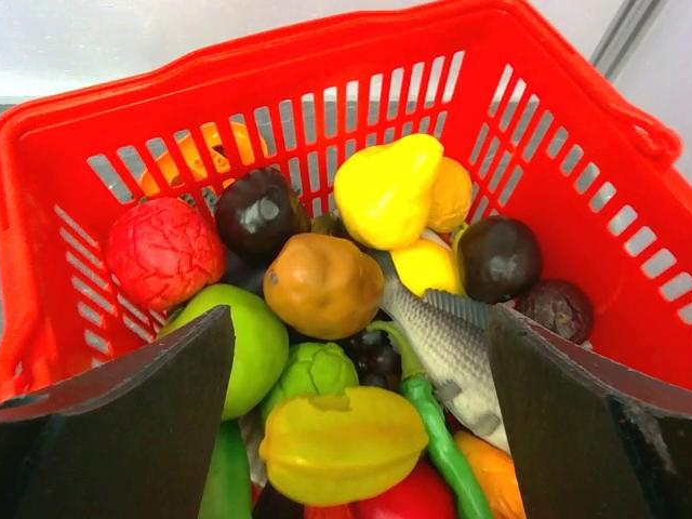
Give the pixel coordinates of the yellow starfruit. (x=342, y=443)
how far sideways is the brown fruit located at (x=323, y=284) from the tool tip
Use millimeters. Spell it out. left by twenty-two millimetres
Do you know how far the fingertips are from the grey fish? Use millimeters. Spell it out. one hundred seventy-six millimetres
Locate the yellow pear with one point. (x=385, y=193)
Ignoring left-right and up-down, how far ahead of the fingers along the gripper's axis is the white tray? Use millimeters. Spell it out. not in frame
